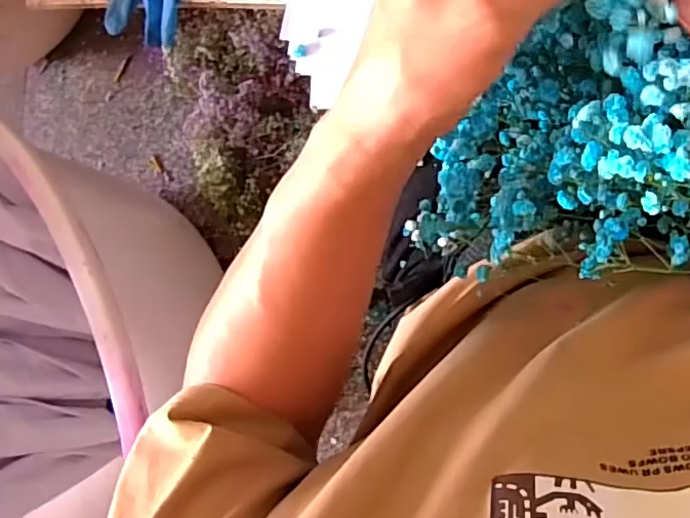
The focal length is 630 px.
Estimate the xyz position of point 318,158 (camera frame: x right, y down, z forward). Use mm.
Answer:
(-12, -42, 266)

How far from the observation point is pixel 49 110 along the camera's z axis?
4.350ft

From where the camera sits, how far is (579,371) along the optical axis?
28.9 centimetres

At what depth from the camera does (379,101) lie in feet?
0.773

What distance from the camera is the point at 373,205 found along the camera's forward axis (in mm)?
274

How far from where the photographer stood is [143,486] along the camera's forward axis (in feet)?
1.030

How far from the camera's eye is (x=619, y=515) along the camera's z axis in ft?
0.684

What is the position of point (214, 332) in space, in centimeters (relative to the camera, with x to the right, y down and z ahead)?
(-7.2, 3.9, 33.7)

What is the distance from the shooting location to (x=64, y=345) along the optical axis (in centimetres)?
92.3

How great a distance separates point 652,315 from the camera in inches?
12.45

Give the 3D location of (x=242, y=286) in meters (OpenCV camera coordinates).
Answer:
(-0.052, 0.014, 0.315)

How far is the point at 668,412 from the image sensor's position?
25.9 centimetres
